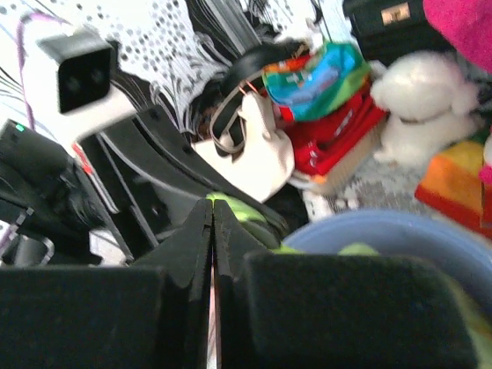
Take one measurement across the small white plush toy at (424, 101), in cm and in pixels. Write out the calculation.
Real size ~ 18.6 cm
Opposite edges: (422, 51), (428, 159)
Size in pixels = sqrt((428 - 422)**2 + (159 - 51)**2) = 108 px
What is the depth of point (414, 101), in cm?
53.4
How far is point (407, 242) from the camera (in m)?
0.31
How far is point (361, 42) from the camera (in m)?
0.59
